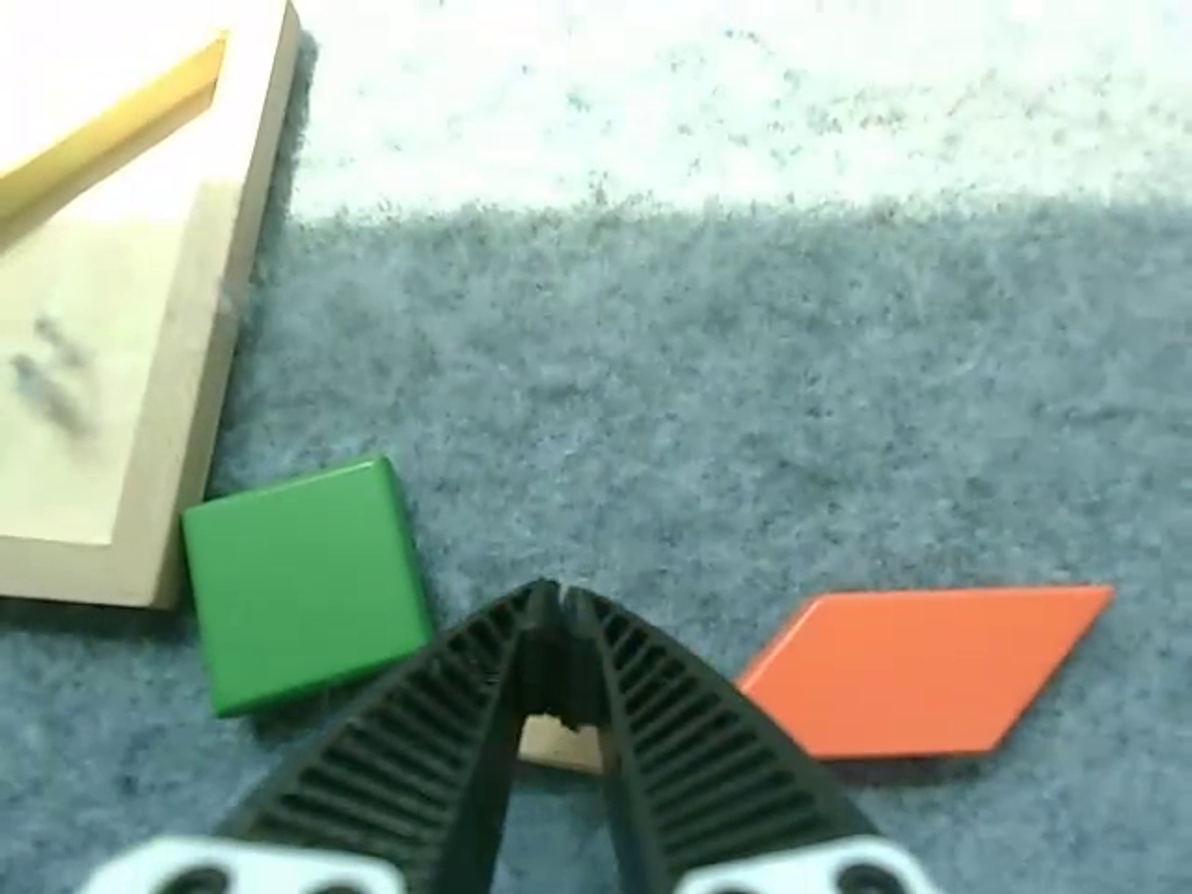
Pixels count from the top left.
How far away does the orange parallelogram seen at column 924, row 665 sit from the point where this was shot? A rough figure will do.
Answer: 0.13 m.
How wide does the hand have to open to take the green square seen at column 298, row 580? A rough figure will do.
Answer: 0.04 m.
distance the orange parallelogram seen at column 924, row 665 and the green square seen at column 298, row 580
A rough figure will do.
Answer: 0.10 m.
